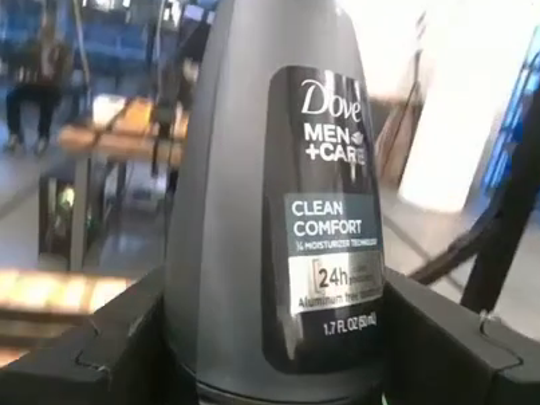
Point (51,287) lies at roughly 0.63 m from the camera.
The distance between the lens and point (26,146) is 3.68 m.
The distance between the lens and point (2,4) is 3.38 m.
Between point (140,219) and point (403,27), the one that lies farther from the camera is point (403,27).
